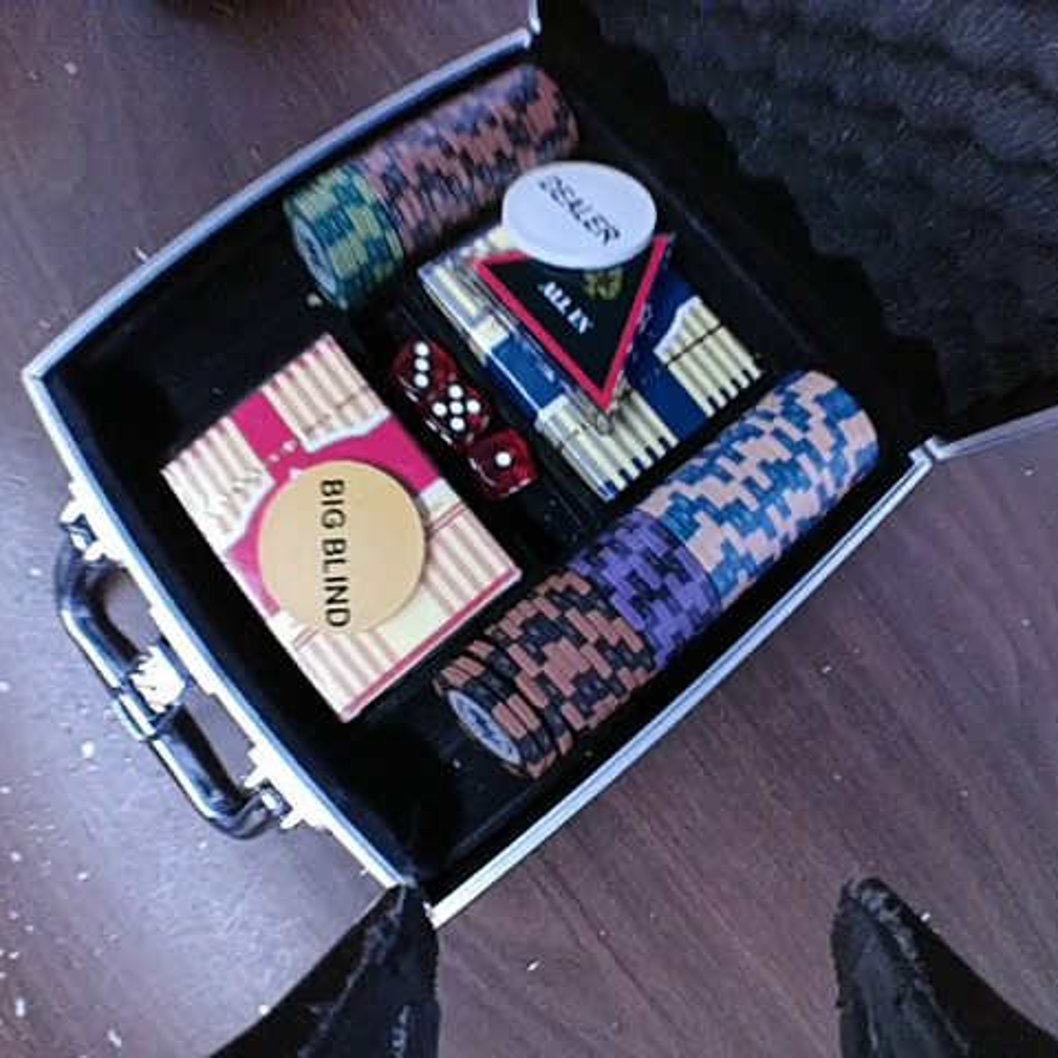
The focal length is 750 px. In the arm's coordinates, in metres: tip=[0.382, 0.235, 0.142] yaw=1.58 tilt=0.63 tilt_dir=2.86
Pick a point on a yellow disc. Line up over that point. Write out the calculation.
Yellow disc: pixel (342, 527)
Where the gripper would land: (559, 799)
Gap right in the image: about -0.058 m
Gap up in the image: about 0.073 m
Image right, in the arm's axes = (cos(yaw), sin(yaw)) = (cos(1.58), sin(1.58)) = (-0.009, 1.000)
Image up, in the arm's axes = (-sin(yaw), cos(yaw)) = (-1.000, -0.009)
Move = gap right * image right + gap up * image up = -0.058 * (-0.009, 1.000) + 0.073 * (-1.000, -0.009) = (-0.072, -0.059) m
New position = tip + move = (0.382, 0.235) + (-0.072, -0.059) = (0.310, 0.176) m
Distance to move = sqrt((-0.072)^2 + (-0.059)^2) = 0.093 m
Already lined up (within 0.02 m)? 0.093 >= 0.02, so no
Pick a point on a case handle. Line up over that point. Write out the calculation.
Case handle: pixel (146, 682)
Where the gripper would land: (559, 799)
Gap right in the image: about -0.119 m
Gap up in the image: about 0.028 m
Image right, in the arm's axes = (cos(yaw), sin(yaw)) = (cos(1.58), sin(1.58)) = (-0.009, 1.000)
Image up, in the arm's axes = (-sin(yaw), cos(yaw)) = (-1.000, -0.009)
Move = gap right * image right + gap up * image up = -0.119 * (-0.009, 1.000) + 0.028 * (-1.000, -0.009) = (-0.027, -0.119) m
New position = tip + move = (0.382, 0.235) + (-0.027, -0.119) = (0.355, 0.116) m
Distance to move = sqrt((-0.027)^2 + (-0.119)^2) = 0.122 m
Already lined up (within 0.02 m)? 0.122 >= 0.02, so no
